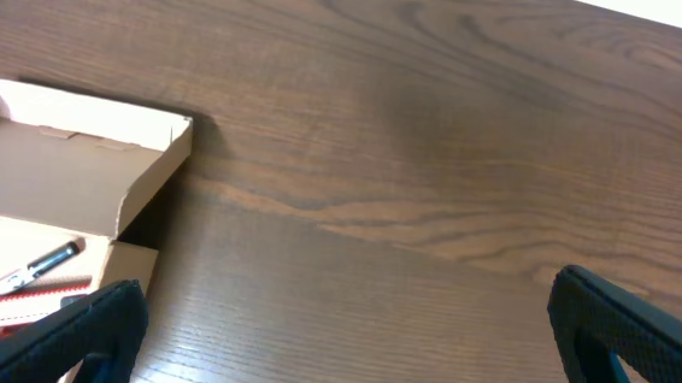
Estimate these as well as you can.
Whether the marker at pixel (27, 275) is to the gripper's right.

No

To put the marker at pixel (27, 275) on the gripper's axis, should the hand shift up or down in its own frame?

In the gripper frame, the vertical direction toward the marker at pixel (27, 275) is down.

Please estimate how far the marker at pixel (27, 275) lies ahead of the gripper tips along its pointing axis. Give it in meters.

The remaining forward travel before the fingers are even with the marker at pixel (27, 275) is 0.203 meters.

